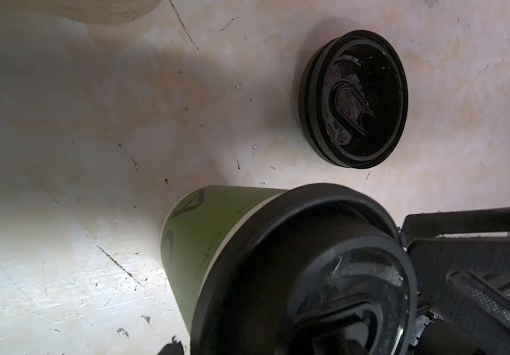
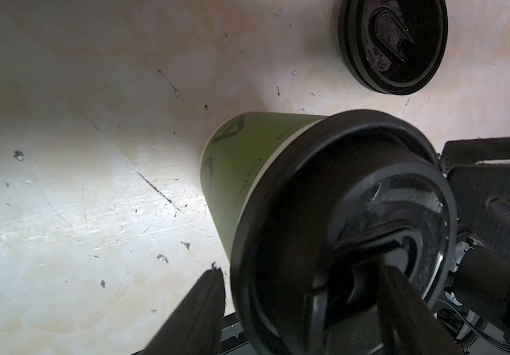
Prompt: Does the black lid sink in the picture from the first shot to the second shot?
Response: no

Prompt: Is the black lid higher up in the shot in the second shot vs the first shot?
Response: yes

